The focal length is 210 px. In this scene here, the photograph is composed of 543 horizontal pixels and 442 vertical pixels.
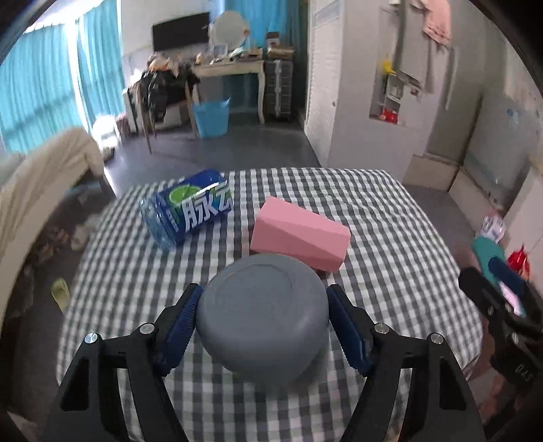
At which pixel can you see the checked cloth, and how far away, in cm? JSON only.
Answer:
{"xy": [390, 231], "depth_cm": 27.5}

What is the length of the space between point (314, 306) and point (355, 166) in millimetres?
1305

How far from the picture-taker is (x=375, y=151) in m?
1.085

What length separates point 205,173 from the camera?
0.257 m

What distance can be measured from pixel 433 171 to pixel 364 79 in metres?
0.924

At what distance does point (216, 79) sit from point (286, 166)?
158.4cm

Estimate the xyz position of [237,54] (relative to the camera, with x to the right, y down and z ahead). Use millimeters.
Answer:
(-267, -1802, 1525)

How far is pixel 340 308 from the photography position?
0.089 meters

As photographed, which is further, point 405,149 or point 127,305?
point 405,149

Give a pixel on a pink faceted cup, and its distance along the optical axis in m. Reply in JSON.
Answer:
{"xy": [300, 234], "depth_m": 0.203}

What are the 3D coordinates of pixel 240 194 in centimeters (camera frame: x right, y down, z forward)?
(-3.7, -6.2, 32.8)

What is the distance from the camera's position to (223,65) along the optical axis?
1.537 metres

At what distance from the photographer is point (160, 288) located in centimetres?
21.6

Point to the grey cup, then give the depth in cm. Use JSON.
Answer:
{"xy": [263, 318], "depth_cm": 8.5}

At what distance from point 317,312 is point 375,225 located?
0.247 metres

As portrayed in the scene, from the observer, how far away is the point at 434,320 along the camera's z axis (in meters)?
0.177

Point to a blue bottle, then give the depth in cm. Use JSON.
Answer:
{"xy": [188, 212], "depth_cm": 23.1}

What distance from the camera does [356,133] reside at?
3.317 ft

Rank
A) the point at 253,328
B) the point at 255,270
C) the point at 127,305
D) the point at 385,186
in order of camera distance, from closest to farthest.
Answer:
1. the point at 253,328
2. the point at 255,270
3. the point at 127,305
4. the point at 385,186

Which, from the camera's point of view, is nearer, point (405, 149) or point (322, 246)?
point (322, 246)

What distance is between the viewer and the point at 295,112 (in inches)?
79.54
